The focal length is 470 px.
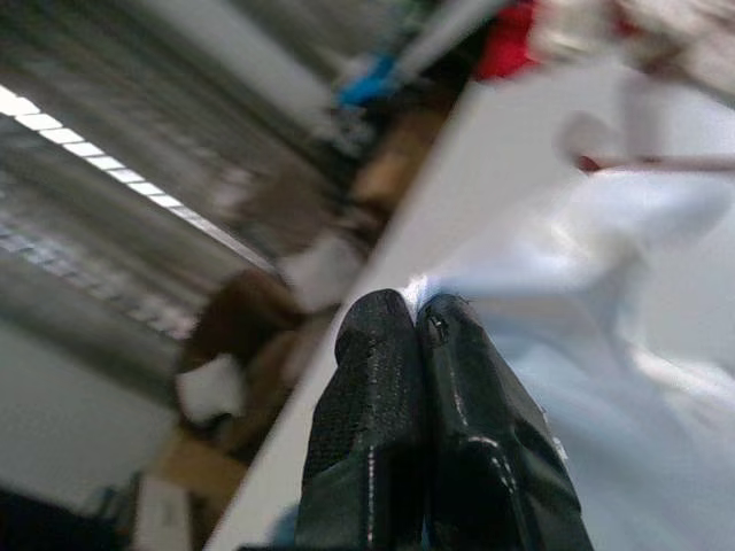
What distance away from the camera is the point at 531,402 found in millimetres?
68

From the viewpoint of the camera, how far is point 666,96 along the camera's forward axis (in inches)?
16.84

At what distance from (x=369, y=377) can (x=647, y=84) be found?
52.4 cm

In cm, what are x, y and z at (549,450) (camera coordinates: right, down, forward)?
(2.4, 2.3, 6.2)

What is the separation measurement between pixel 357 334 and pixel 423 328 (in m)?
0.013

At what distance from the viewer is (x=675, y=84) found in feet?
1.401

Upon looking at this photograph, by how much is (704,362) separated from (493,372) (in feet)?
0.800

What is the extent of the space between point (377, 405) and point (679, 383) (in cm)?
23.2

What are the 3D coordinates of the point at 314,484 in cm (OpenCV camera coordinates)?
(-0.7, 2.6, 5.9)

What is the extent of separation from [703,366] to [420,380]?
24.5 cm

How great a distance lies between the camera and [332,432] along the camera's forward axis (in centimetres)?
6.2

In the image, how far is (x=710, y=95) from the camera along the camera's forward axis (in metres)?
0.385

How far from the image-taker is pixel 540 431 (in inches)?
2.48

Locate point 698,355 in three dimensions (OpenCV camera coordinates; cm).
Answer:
(17.9, 4.1, 25.1)

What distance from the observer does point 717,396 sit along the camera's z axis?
224 mm

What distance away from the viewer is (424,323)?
85mm

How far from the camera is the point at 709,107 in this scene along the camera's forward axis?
0.380 metres
